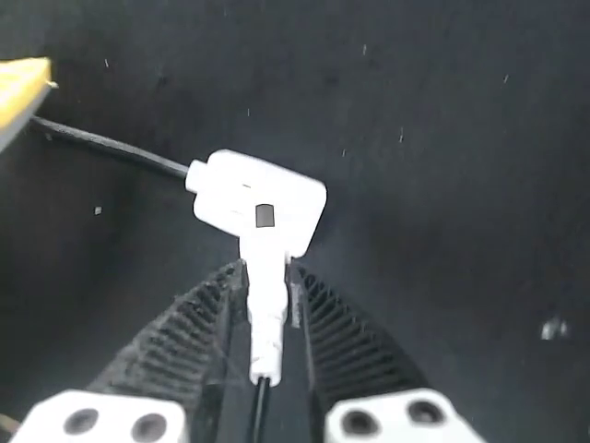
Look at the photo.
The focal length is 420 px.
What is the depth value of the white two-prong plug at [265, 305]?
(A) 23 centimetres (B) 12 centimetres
(B) 12 centimetres
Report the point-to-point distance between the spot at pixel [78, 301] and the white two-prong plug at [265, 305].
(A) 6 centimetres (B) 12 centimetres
(B) 12 centimetres
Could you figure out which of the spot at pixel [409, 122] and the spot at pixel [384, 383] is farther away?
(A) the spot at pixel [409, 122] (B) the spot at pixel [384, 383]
(A) the spot at pixel [409, 122]
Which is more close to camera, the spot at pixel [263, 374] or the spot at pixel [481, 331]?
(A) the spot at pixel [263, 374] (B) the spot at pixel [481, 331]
(A) the spot at pixel [263, 374]
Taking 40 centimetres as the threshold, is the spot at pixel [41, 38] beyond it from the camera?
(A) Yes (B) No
(B) No
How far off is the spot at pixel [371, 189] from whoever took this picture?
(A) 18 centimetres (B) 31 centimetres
(A) 18 centimetres
